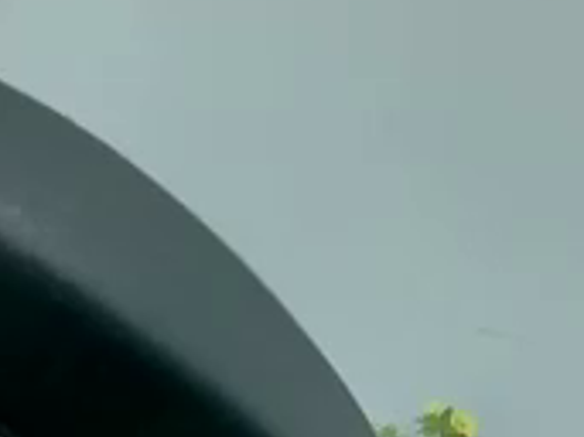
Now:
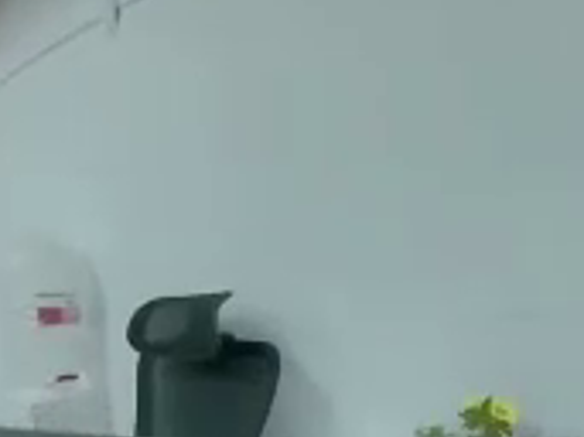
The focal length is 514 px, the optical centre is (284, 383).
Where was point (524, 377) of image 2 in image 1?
[483, 391]
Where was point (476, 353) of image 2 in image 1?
[446, 360]
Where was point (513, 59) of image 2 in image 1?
[543, 78]
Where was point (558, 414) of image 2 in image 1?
[513, 436]
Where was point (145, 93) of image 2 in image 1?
[157, 30]
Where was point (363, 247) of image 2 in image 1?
[352, 231]
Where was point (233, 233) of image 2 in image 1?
[220, 191]
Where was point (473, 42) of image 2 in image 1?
[506, 52]
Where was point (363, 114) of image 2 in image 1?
[380, 97]
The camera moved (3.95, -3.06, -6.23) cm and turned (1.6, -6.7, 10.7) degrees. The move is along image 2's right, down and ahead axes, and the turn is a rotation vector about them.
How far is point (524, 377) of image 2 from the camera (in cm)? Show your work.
In image 1: (483, 391)
Lens distortion: too large to triangulate
Estimated depth ≈ 110.5 cm
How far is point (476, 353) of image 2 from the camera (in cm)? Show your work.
In image 1: (446, 360)
Lens distortion: too large to triangulate
Estimated depth ≈ 115.9 cm
